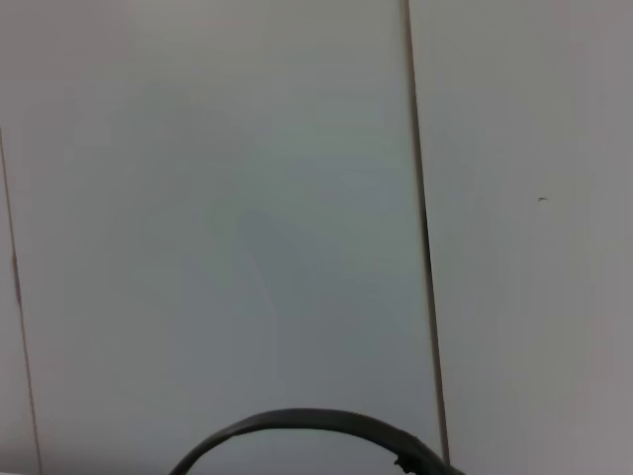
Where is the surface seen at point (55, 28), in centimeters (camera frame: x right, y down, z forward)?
(-23.3, -18.4, 52.7)

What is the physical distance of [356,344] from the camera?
17.87 inches

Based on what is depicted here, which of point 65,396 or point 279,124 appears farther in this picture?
point 65,396

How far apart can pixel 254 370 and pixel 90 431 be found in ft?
0.604

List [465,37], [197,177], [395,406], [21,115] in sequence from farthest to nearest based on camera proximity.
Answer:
[21,115] > [197,177] > [395,406] > [465,37]

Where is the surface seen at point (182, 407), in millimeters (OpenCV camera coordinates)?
(-120, 144, 516)

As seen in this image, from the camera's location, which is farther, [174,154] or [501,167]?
[174,154]

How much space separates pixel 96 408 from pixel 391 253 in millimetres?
313

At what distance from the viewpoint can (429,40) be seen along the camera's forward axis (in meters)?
0.412

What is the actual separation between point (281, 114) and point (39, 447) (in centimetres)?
39.6

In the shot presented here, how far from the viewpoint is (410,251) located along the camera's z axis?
432 mm

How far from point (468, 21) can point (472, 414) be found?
0.271 m

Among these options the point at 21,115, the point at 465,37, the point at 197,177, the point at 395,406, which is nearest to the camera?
the point at 465,37

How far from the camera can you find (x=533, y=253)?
0.402 metres

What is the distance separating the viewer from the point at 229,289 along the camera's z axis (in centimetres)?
48.9

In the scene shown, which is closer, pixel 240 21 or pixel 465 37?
pixel 465 37

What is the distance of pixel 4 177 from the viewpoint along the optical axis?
56.1 centimetres

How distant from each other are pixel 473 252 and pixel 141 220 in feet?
0.914

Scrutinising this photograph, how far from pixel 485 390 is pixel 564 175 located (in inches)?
6.17

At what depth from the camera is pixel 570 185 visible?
0.389 metres

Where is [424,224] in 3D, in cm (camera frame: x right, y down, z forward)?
(7.2, -1.1, 42.6)

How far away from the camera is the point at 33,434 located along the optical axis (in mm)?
576

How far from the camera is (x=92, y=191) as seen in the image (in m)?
0.529
